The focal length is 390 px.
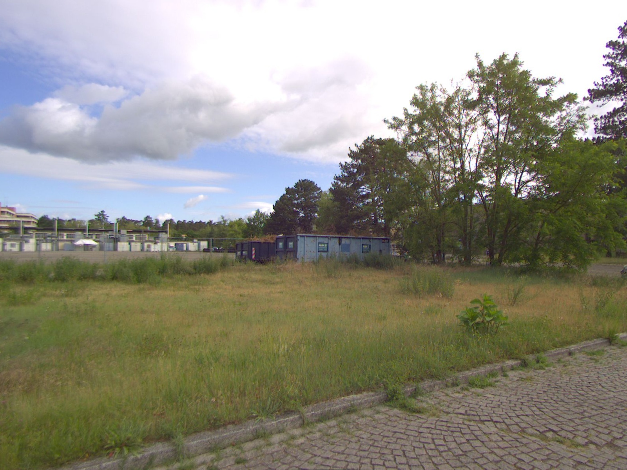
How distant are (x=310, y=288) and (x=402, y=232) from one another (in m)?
9.35

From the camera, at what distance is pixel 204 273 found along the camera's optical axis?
15.2 m

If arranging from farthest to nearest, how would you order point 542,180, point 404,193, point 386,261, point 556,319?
point 386,261 > point 404,193 > point 542,180 > point 556,319

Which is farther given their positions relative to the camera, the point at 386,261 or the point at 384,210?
the point at 384,210

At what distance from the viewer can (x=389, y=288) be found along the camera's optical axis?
1179 centimetres

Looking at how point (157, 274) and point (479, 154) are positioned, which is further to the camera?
point (479, 154)

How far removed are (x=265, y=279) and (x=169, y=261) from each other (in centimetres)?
434

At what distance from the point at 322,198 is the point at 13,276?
6404cm

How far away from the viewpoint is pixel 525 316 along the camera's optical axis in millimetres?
7307

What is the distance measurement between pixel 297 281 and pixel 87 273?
755 centimetres

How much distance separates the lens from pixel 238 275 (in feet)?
50.0

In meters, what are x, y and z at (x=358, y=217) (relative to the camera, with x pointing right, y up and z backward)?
(6.46, 2.42, -55.16)

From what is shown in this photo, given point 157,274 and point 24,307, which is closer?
point 24,307

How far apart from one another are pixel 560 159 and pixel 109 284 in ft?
64.1

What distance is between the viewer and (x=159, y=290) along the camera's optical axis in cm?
1165

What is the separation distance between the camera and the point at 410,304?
9.24 m

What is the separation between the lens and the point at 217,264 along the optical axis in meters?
16.5

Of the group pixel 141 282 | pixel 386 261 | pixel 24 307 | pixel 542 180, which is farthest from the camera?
pixel 386 261

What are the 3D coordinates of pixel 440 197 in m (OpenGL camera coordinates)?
(6.80, 1.93, -20.36)

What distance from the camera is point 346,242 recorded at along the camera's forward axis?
21.7m

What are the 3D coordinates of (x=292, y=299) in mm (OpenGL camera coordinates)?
(-530, -1604, -9910)

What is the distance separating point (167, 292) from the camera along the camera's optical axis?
37.2 ft

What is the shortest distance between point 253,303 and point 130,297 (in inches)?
130
